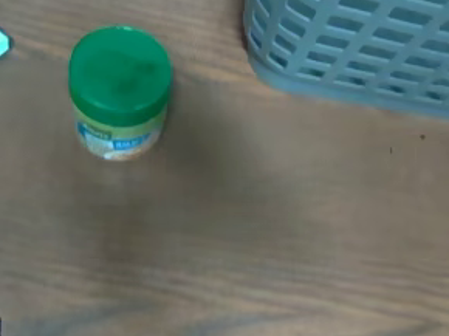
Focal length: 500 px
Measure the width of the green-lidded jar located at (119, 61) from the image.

6.1 centimeters

